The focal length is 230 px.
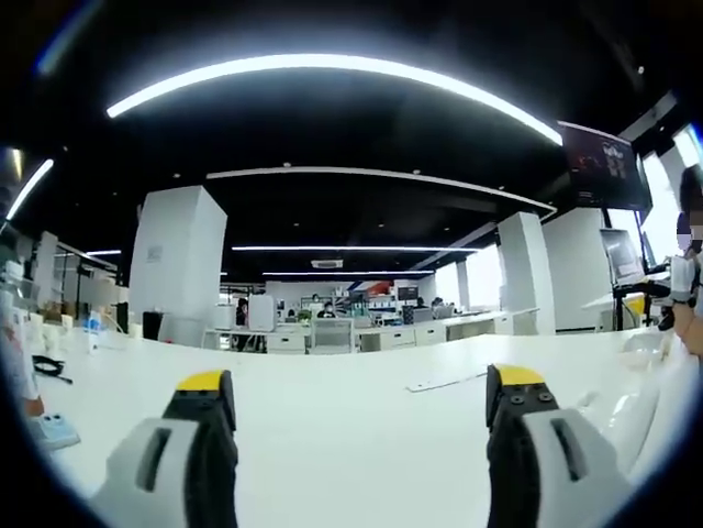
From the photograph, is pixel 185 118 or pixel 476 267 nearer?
pixel 185 118

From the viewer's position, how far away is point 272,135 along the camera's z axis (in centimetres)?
212.4

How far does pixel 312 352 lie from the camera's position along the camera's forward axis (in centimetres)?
224.1

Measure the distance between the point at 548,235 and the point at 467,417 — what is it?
5410 mm

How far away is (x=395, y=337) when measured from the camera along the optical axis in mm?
2394

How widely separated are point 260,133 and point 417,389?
8.515 feet

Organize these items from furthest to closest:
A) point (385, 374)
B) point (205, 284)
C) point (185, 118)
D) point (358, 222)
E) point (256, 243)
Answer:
point (256, 243) > point (358, 222) > point (205, 284) > point (185, 118) > point (385, 374)

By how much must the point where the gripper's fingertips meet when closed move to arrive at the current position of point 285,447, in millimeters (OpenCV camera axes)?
(-93, 194, 100)

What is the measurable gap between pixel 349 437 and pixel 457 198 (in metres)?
3.87

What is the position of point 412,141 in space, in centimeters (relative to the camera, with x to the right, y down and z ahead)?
(63.5, -138.1, 234.0)

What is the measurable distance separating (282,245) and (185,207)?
105.86 inches

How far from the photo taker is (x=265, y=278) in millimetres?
5271

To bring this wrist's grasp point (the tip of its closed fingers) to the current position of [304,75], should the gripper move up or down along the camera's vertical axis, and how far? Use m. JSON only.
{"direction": "up", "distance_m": 1.648}

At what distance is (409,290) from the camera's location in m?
5.07

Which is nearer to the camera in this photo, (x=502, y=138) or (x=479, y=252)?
(x=502, y=138)

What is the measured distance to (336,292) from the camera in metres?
5.38

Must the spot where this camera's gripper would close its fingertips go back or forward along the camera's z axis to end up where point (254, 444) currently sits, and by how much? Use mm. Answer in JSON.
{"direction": "forward", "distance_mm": 91}

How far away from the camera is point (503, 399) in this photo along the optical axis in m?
0.07

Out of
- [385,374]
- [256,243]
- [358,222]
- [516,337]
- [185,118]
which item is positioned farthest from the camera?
[256,243]

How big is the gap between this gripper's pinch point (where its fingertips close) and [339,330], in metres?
2.30

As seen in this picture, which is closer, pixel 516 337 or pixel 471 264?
pixel 516 337

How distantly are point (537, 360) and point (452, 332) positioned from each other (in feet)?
11.24

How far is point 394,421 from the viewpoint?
0.31m

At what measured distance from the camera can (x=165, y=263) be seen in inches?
83.62

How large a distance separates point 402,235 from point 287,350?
3472 millimetres

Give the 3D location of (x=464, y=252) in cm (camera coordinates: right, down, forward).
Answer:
(278.2, -26.1, 556.6)

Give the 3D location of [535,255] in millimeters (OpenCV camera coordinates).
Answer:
(3397, -128, 3449)
